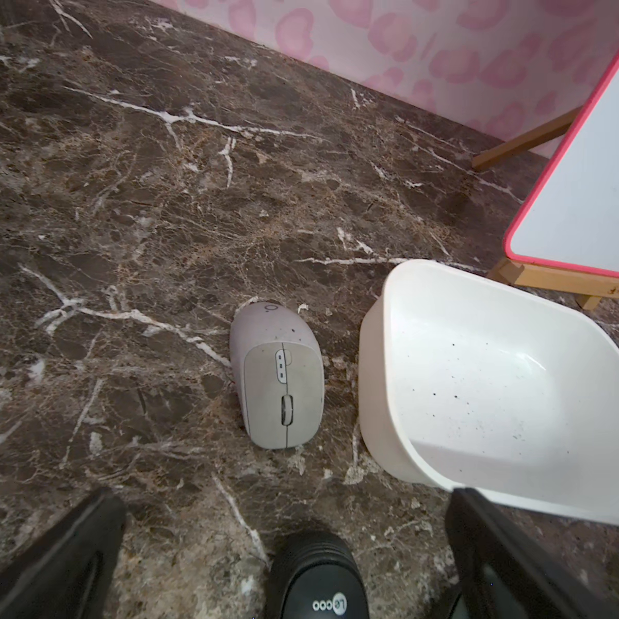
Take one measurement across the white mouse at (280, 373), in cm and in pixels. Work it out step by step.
True span ≈ 6.2 cm
Edges: (236, 382), (322, 365)
Span in pixels = √((322 − 236)² + (382 − 365)²) = 88 px
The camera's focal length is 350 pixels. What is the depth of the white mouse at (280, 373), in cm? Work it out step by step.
Depth = focal length × true span / span in pixels = 350 × 6.2 / 88 = 24.7 cm
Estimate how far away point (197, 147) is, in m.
0.357
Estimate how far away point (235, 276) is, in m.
0.303
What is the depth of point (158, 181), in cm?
32.3
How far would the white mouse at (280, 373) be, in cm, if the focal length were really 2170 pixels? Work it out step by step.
Depth = focal length × true span / span in pixels = 2170 × 6.2 / 88 = 152.9 cm
